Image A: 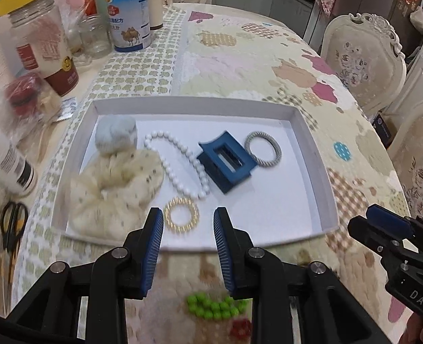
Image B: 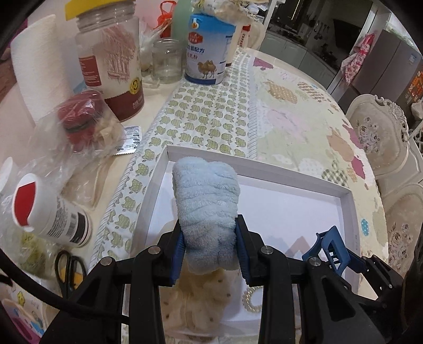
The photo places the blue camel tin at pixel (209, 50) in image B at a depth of 26.3 cm.
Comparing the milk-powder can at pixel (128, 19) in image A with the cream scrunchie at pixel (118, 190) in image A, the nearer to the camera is the cream scrunchie.
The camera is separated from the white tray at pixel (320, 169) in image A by 26.6 cm.
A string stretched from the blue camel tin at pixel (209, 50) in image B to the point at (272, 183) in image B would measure 29.2 cm.
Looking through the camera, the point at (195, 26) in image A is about 52.9 cm away.
